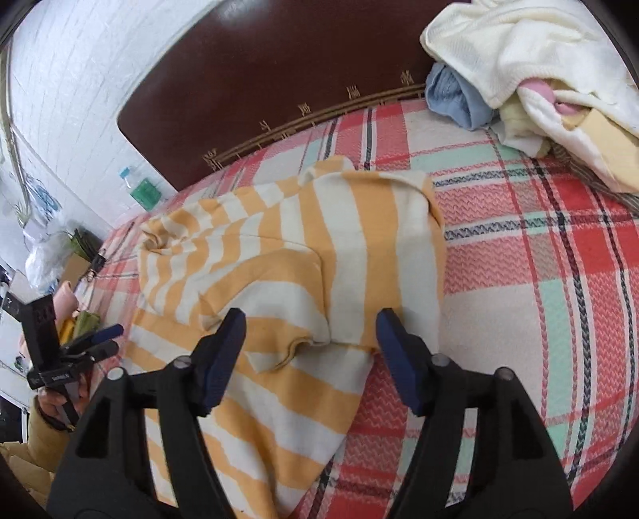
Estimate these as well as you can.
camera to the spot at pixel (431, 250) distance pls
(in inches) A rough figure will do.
5 inches

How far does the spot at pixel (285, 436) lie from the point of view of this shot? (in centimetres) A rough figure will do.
11 centimetres

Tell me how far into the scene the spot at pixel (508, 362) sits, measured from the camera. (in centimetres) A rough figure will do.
8 centimetres

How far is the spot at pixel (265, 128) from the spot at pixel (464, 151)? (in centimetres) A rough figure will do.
29 centimetres

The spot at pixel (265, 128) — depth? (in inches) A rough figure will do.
14 inches

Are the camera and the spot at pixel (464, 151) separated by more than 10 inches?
no

